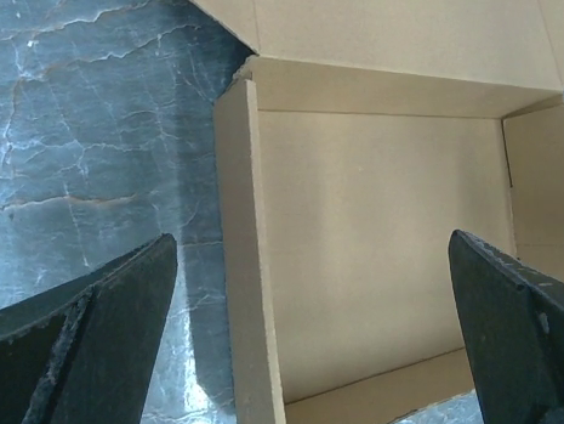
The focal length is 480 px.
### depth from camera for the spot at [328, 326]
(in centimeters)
30.5 cm.

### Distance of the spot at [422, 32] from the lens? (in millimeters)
278 mm.

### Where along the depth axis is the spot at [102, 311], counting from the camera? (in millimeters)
103 mm.

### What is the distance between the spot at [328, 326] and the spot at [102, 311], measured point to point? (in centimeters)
21.9 cm.

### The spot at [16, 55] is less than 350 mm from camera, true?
Yes.

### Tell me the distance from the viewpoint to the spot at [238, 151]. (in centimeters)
23.8 cm.

